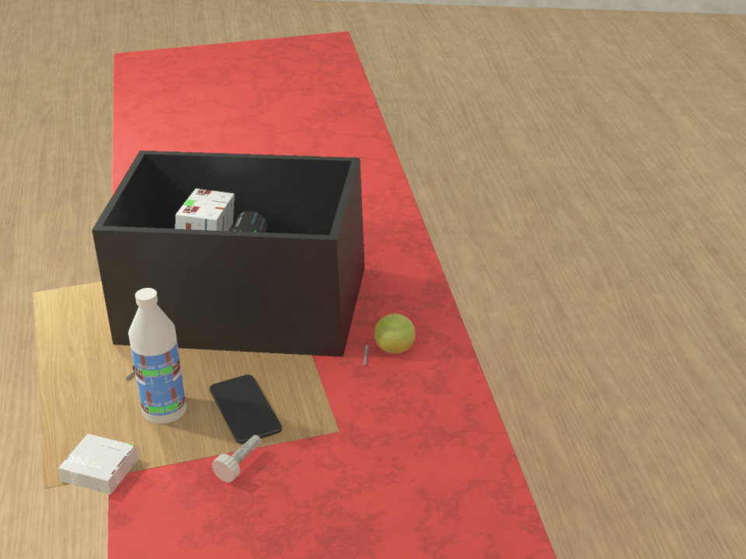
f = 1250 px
A string stretched from the bottle near 156,361 to the spot at 368,248 would measure 0.58 m.
The distance between the lens and the phone near 245,408 is 1.88 m.
Going straight from the spot at 196,279 to the box near 99,463 covers 0.34 m.
The camera depth at the box near 99,463 is 1.76 m.
Comparing how far the bottle near 156,361 and the spot at 196,109 are from the camera, the farther is the spot at 196,109.
